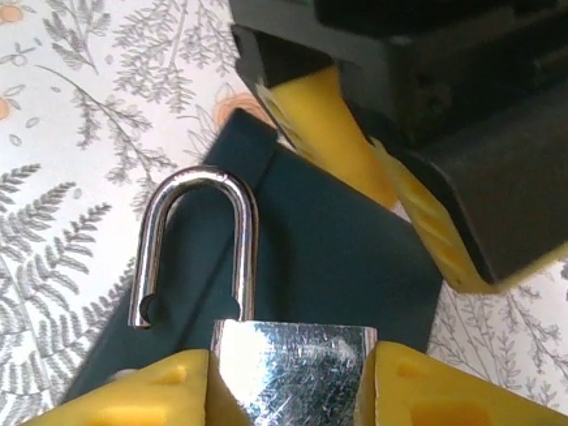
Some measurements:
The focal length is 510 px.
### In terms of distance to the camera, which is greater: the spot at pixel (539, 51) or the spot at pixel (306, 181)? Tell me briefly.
The farther one is the spot at pixel (306, 181).

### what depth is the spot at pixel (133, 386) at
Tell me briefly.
That's 0.078 m.

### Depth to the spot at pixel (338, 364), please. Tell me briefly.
0.090 m, roughly.

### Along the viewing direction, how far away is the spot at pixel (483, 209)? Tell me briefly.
Roughly 0.089 m from the viewpoint.

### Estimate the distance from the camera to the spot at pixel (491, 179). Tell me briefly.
Depth: 0.086 m.

